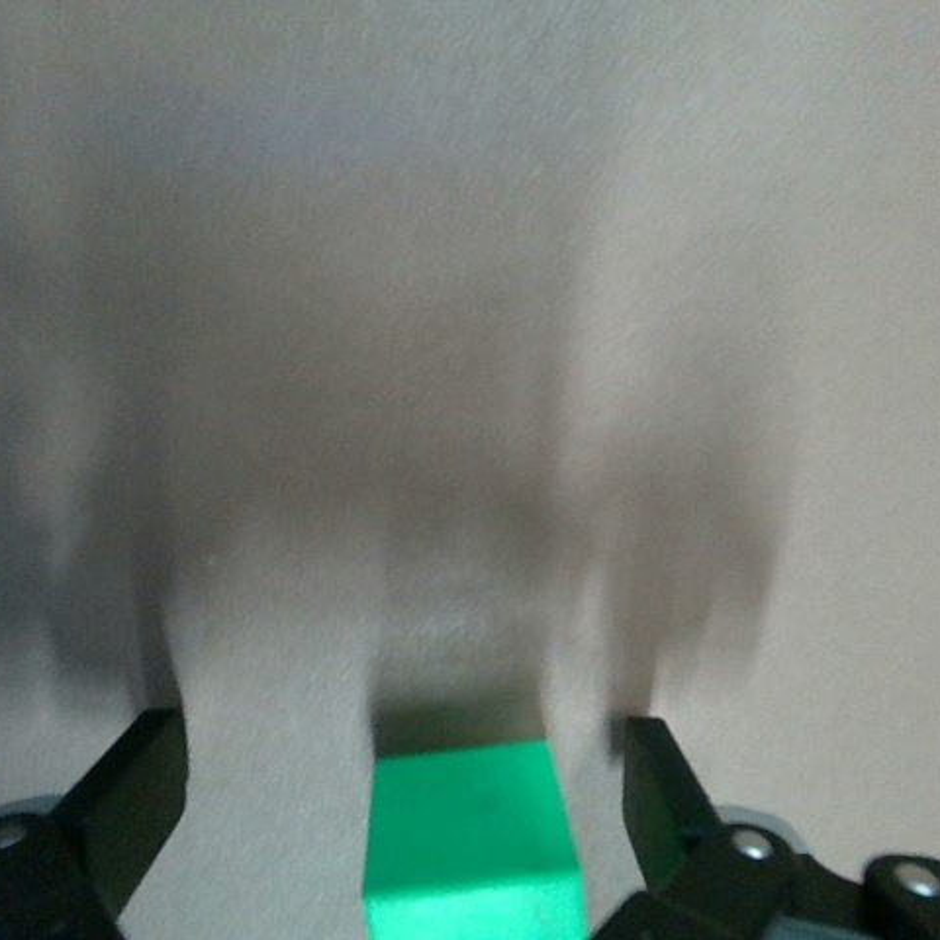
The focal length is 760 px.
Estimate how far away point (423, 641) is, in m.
0.142
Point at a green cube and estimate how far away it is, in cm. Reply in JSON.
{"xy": [470, 841], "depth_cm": 11.7}
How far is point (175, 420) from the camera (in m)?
0.131
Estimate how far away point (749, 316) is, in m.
0.128
